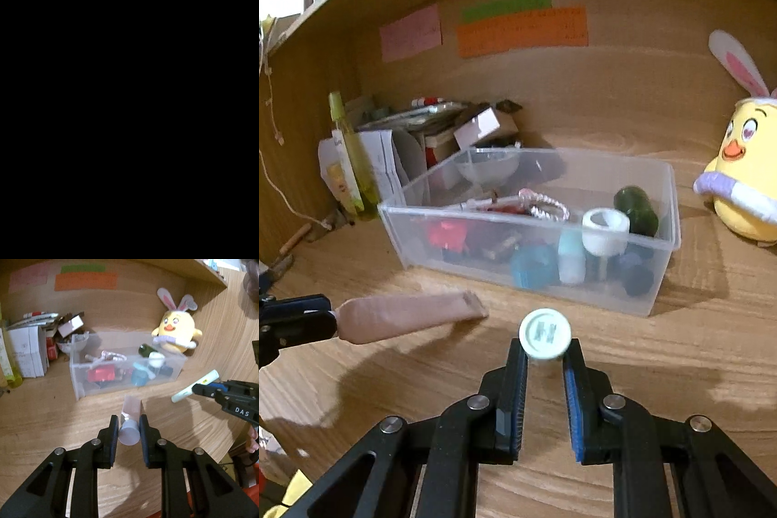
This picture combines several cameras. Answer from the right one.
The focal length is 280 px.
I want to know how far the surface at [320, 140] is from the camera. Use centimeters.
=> That's 41.5cm.
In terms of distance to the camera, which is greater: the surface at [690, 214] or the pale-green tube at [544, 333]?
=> The farther one is the surface at [690, 214].
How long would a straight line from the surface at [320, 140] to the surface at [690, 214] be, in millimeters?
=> It comes to 642mm.
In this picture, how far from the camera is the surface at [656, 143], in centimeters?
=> Around 35.9cm.
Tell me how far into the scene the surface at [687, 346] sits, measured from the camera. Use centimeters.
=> Depth: 17.5cm.
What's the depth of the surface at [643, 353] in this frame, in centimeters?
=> Close to 18.0cm.
